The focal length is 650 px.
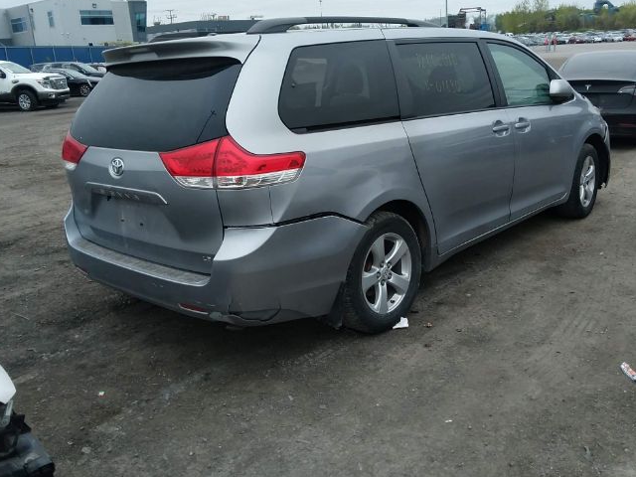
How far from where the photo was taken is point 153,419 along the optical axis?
10.9ft

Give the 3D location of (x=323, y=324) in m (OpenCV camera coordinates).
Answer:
(0.04, 0.57, 4.31)

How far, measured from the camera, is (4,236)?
6710 mm

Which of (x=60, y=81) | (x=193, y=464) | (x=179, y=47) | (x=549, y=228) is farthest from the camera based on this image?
(x=60, y=81)

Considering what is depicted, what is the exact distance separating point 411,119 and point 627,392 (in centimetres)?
202

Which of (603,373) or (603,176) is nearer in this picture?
(603,373)

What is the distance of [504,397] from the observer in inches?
133

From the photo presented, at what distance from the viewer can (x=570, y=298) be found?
15.0 feet

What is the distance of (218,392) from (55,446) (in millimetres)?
838

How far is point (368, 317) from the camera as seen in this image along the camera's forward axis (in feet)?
12.9

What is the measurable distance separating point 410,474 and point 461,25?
8404 mm

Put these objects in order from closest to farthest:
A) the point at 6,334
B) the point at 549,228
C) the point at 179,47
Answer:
the point at 179,47
the point at 6,334
the point at 549,228

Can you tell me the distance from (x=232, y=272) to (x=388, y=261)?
115 cm

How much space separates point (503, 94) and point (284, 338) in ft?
8.57

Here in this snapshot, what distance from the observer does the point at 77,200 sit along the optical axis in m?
4.11

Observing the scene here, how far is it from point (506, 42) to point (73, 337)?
407 cm

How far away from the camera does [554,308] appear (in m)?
4.43

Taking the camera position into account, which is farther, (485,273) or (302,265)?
(485,273)

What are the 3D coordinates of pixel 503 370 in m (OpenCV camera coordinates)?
(1.04, 0.74, 3.65)

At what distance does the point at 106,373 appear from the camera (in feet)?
12.5

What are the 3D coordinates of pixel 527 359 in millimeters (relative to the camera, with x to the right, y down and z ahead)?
(1212, 698, 3757)

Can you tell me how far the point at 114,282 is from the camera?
3840 mm

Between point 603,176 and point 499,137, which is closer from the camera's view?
point 499,137
